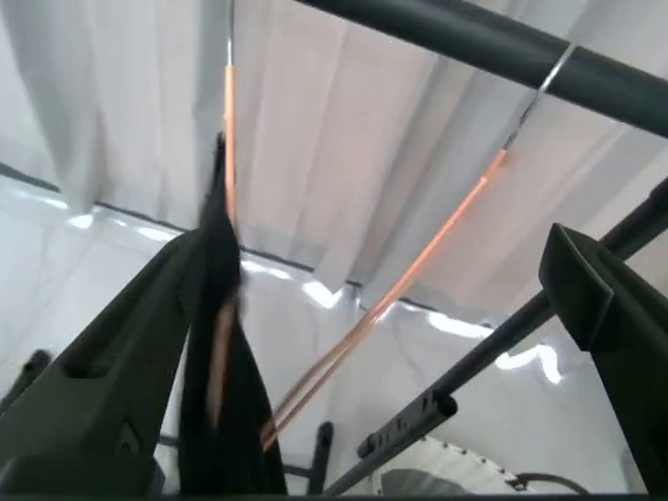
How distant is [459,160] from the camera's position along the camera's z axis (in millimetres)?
991

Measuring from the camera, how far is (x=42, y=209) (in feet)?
4.376

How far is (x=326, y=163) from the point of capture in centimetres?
116.4

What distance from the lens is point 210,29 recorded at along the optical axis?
89.3cm

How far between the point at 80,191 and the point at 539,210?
1233mm

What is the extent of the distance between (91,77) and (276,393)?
0.898m

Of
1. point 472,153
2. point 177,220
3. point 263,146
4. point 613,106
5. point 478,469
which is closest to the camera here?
point 613,106

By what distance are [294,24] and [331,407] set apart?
0.934 m

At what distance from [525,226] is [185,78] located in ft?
2.871

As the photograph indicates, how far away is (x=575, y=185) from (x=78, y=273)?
128.9cm

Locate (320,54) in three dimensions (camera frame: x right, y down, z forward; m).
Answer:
(-0.027, -0.397, 0.915)

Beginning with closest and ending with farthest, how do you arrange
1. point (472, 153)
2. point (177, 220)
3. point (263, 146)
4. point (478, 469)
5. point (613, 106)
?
point (613, 106), point (478, 469), point (472, 153), point (263, 146), point (177, 220)

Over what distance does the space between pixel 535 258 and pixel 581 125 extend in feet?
1.346

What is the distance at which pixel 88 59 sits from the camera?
101.1 cm

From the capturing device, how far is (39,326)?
1.144 metres

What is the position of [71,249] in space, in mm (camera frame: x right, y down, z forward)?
(-748, -2, 1291)

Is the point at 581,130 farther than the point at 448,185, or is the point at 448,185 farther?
the point at 448,185

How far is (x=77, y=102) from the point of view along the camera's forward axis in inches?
43.31

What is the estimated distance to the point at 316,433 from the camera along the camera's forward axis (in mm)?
1166

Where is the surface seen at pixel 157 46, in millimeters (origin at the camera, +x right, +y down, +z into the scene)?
(-371, -430, 952)

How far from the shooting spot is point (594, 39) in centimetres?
75.4

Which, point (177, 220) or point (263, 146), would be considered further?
point (177, 220)
